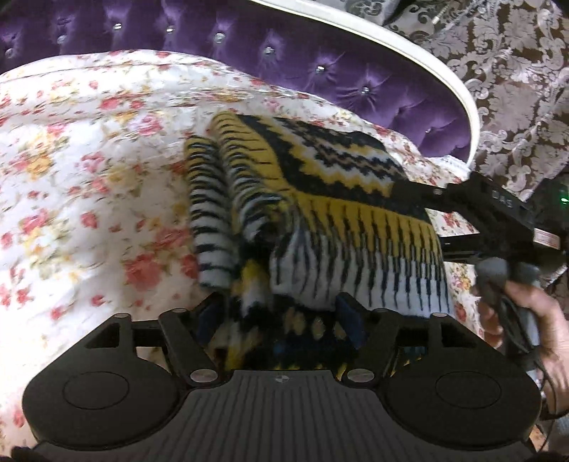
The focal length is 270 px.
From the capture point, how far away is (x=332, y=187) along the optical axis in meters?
0.183

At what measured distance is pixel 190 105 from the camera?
0.242 metres

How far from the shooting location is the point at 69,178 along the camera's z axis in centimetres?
15.0

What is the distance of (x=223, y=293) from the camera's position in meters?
0.135

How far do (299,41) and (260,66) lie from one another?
0.268 ft

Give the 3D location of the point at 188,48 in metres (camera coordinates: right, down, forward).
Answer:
(-0.156, -0.314, 0.339)

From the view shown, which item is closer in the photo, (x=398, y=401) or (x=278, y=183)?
(x=398, y=401)

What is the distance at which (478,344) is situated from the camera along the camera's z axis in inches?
2.47

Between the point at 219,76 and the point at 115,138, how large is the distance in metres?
0.192

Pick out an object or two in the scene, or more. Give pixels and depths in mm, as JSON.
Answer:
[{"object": "small knitted sweater", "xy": [320, 199], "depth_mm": 169}, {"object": "floral bedspread", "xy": [89, 178], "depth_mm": 158}, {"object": "purple tufted headboard", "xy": [285, 60], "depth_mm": 379}]

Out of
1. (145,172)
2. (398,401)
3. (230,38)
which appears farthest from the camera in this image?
(230,38)

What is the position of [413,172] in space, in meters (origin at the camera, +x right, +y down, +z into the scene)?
(0.220, -0.108, 0.397)

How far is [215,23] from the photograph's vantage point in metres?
0.320

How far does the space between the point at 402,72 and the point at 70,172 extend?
523 millimetres

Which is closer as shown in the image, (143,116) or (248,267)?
(248,267)

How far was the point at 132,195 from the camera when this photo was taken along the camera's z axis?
16.8cm

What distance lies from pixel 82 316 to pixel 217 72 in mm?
336

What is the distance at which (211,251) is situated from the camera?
0.469 feet
